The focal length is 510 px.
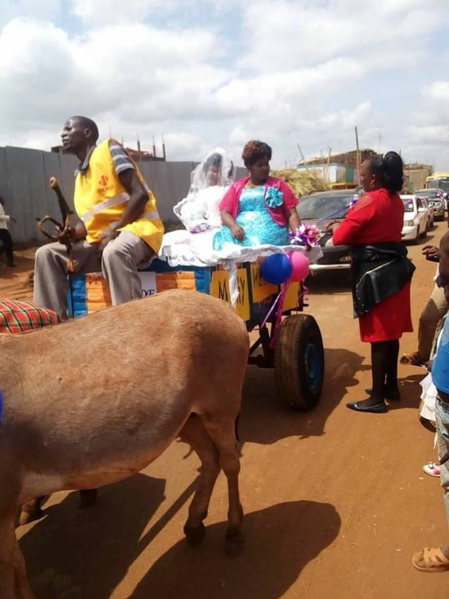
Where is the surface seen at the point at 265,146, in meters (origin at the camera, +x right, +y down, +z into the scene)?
(0.42, -1.55, 5.14)

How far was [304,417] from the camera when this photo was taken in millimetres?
4629

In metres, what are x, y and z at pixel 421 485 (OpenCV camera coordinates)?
(1.36, 1.29, 3.50)

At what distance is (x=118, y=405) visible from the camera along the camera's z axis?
2.26m

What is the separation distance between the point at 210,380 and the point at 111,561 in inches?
49.4

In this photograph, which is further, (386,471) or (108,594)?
(386,471)

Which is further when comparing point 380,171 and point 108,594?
point 380,171

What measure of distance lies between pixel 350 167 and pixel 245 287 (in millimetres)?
32840

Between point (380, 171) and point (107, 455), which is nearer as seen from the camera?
point (107, 455)

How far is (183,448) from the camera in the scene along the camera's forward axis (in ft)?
13.9

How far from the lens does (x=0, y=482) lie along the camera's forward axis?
2.03m

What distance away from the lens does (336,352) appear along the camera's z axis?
6.56m

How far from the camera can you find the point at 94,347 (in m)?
2.35

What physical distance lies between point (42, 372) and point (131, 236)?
1.64 metres

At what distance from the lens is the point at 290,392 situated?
4473 millimetres

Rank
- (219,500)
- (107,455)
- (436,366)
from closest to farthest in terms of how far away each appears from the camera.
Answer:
(107,455) < (436,366) < (219,500)

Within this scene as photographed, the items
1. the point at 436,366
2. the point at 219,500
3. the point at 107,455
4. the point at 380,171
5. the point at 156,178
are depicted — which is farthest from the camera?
the point at 156,178

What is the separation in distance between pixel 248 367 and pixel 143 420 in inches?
151

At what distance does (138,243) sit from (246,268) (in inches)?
42.0

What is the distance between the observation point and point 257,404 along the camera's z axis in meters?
4.97

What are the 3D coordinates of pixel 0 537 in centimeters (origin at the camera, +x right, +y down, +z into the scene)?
(-92, 98, 207)

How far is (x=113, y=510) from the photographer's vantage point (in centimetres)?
345

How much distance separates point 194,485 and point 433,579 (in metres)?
1.66
